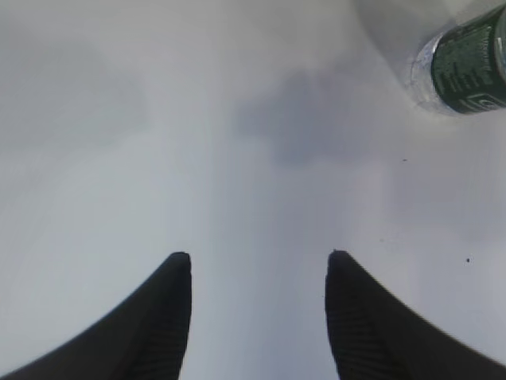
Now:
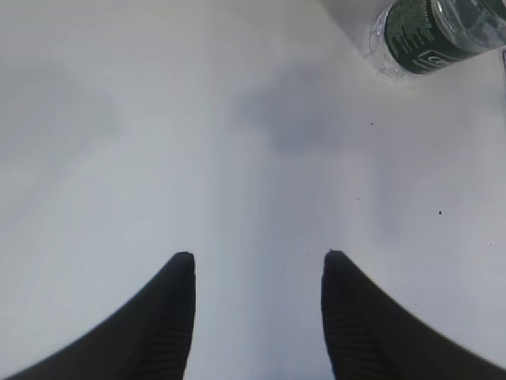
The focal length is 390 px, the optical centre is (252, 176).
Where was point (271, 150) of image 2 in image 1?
[295, 180]
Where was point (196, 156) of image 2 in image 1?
[215, 180]
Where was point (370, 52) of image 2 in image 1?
[410, 83]
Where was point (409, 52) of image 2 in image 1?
[457, 91]
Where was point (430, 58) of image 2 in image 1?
[481, 101]
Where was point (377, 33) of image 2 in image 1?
[421, 64]
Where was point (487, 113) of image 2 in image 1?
out of view
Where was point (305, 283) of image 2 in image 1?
[318, 325]
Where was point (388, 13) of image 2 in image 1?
[437, 46]
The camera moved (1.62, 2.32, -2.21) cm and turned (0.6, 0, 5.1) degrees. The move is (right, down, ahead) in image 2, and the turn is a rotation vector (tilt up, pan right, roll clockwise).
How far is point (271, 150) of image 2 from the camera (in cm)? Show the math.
Same point in image 1: (295, 180)
Lens distortion: small
Corrected for the turn = (295, 180) rotated by (-0.6, 0, -5.1) degrees = (295, 180)
Parallax in y = 180 - 150 = 30 px
Pixels from centre = 180 - 176 = 4 px
Depth = (focal length * move down - pixels from centre * move ahead) / parallax = (390 * 2.32 - 4 * (-2.21)) / 30 = (904.8 - (-8.84)) / 30 = 913.64 / 30 = 30.5 cm
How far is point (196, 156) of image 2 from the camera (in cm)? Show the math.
Same point in image 1: (215, 180)
Lens distortion: small
Corrected for the turn = (215, 180) rotated by (-0.6, 0, -5.1) degrees = (216, 187)
Parallax in y = 187 - 156 = 31 px
Pixels from centre = 187 - 176 = 11 px
Depth = (focal length * move down - pixels from centre * move ahead) / parallax = (390 * 2.32 - 11 * (-2.21)) / 31 = (904.8 - (-24.31)) / 31 = 929.11 / 31 = 30.0 cm
